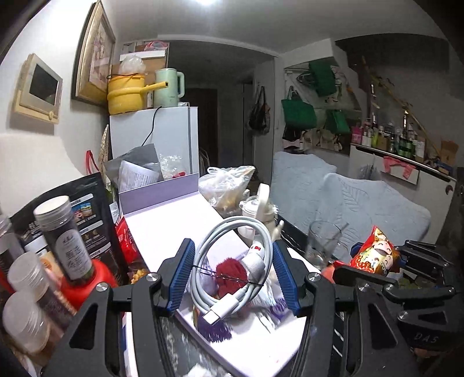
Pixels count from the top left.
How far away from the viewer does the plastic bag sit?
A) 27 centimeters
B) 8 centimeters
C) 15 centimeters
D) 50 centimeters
D) 50 centimeters
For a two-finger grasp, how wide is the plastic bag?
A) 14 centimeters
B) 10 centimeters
A) 14 centimeters
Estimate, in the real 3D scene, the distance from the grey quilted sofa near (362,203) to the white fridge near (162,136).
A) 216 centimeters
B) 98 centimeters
B) 98 centimeters
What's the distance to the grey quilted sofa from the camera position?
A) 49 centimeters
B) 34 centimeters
A) 49 centimeters
